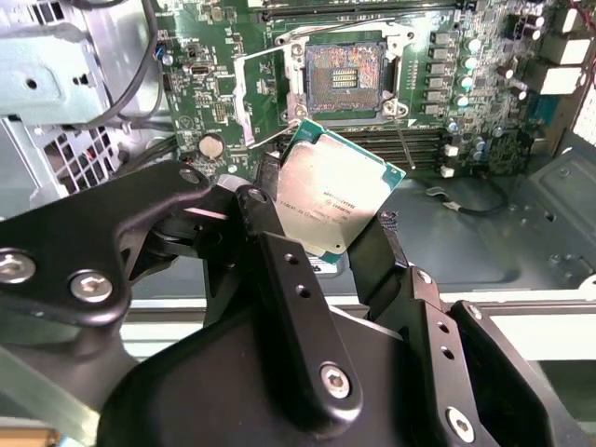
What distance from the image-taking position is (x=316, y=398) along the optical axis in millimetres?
58

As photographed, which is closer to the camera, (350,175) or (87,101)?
(350,175)

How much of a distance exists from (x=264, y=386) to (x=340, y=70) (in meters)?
0.261

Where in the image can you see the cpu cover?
[242,92]

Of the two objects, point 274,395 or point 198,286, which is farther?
point 198,286

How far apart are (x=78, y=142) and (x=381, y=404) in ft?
0.970

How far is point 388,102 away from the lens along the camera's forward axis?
0.289m

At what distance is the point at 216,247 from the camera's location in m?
0.110

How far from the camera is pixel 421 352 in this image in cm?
8.5

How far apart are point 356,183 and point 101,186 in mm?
89

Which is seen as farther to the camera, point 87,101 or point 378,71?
point 378,71

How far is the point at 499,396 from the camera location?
9.5cm

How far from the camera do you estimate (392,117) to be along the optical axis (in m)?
0.298

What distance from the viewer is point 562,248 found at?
0.772 feet

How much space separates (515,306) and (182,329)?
0.198 m

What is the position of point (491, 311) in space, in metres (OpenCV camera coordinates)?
(0.114, 0.053, 0.215)

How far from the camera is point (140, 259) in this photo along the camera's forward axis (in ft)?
0.323

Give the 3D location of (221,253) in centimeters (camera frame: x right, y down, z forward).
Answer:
(-2.3, 1.0, 11.0)
